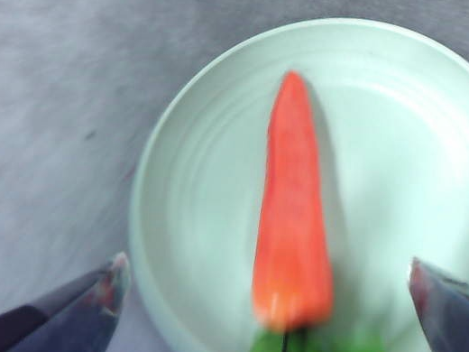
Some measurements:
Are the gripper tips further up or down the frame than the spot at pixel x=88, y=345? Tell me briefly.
In the frame, the gripper tips appear further up.
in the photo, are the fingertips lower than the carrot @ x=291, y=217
Yes.
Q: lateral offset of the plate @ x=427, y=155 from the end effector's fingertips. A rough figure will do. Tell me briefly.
Around 81mm right.
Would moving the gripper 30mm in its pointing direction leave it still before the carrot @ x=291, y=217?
yes
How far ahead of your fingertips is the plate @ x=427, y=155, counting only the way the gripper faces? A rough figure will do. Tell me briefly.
88mm or so.
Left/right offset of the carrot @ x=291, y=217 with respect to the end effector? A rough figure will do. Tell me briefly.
Best guess: 10mm right.
